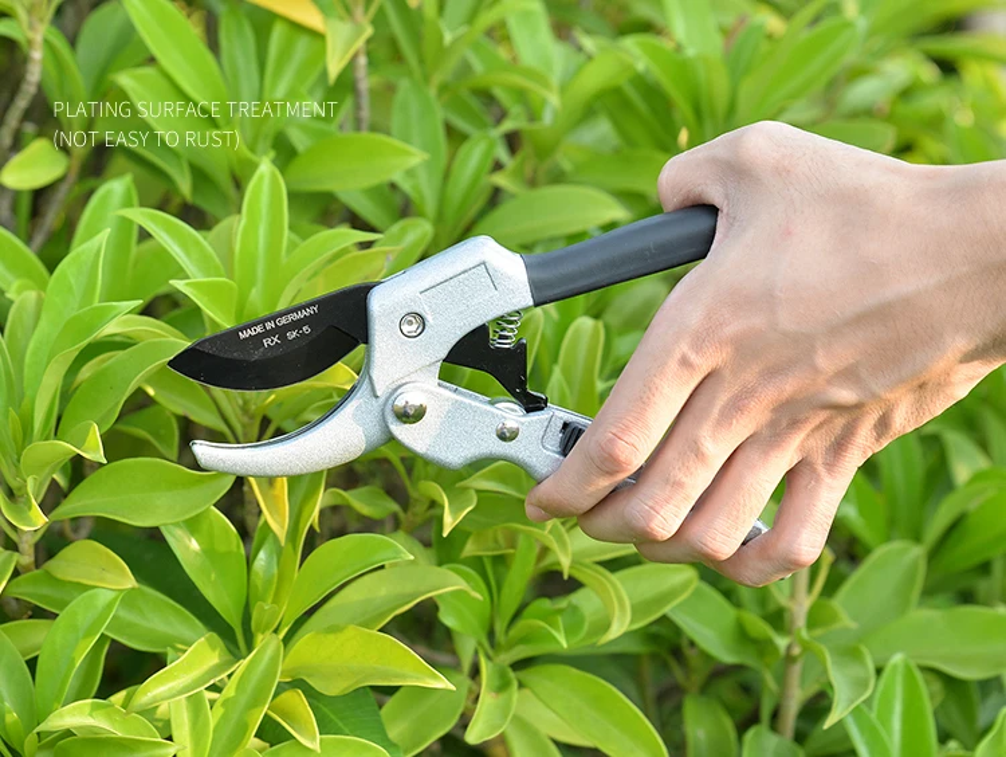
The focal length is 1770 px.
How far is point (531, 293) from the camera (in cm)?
54.7
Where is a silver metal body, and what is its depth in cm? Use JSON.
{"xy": [417, 385], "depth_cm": 55.3}
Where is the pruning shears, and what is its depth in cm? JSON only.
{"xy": [427, 338], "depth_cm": 54.9}
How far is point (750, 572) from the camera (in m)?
0.575
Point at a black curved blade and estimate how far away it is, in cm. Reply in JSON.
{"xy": [281, 345], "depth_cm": 55.1}
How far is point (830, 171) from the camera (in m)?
0.540
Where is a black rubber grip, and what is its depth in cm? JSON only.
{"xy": [623, 254], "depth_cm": 55.3}
